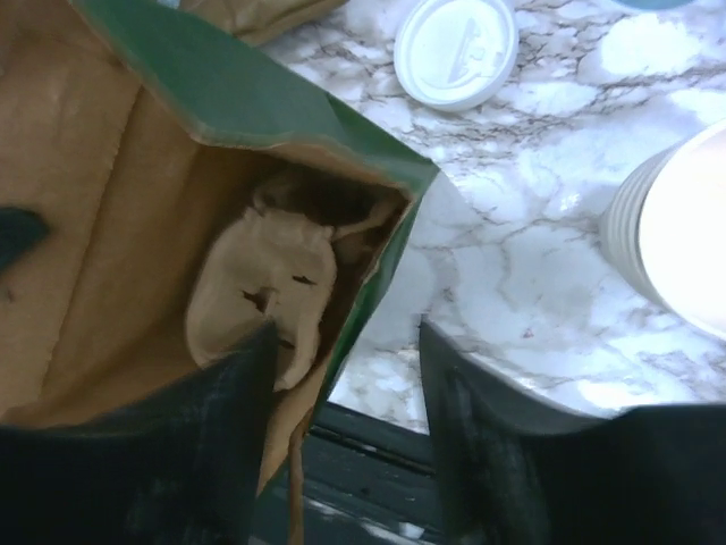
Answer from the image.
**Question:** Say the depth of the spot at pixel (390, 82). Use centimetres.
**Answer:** roughly 37.5 cm

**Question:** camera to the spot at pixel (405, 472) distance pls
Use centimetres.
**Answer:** roughly 39.1 cm

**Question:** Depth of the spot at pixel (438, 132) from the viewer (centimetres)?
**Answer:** roughly 36.5 cm

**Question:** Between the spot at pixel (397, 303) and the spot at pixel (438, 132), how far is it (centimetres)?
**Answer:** roughly 14.7 cm

